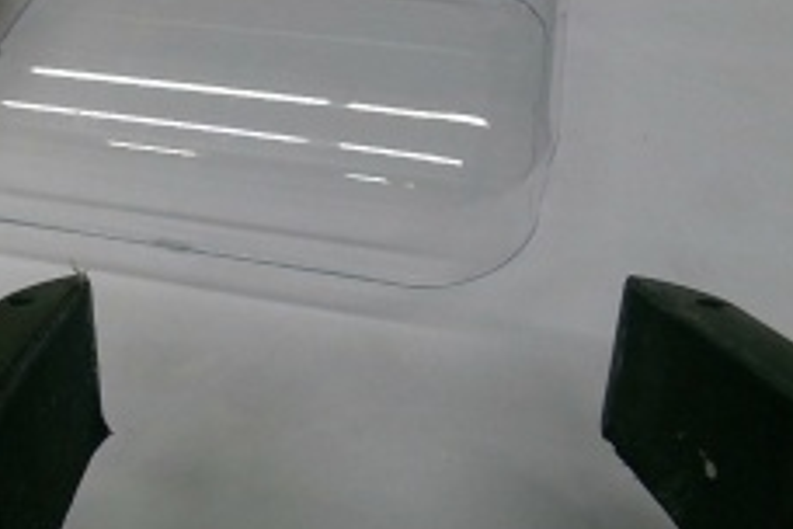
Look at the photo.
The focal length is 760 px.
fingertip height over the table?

1.6 cm.

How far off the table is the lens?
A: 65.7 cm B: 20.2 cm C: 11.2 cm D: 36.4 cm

C

